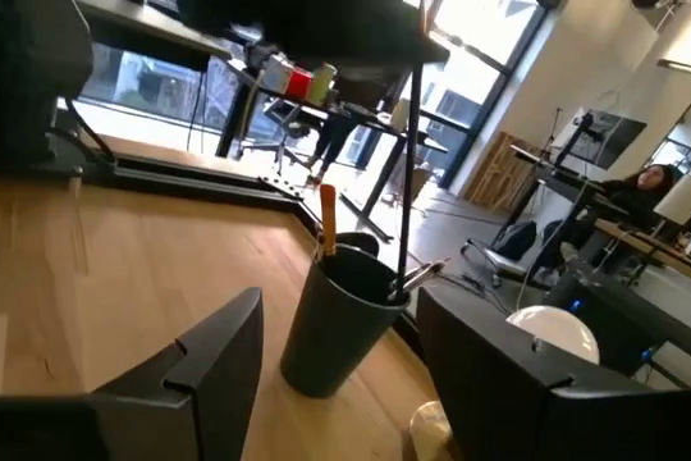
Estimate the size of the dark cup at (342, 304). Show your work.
True size ≈ 12.1 cm
Opposite edges: (284, 376), (378, 261)
Size in the image = √((378 - 284)² + (376 - 261)²) = 149 px
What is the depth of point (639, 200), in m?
2.760
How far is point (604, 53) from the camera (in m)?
4.567
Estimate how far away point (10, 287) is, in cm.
31.0
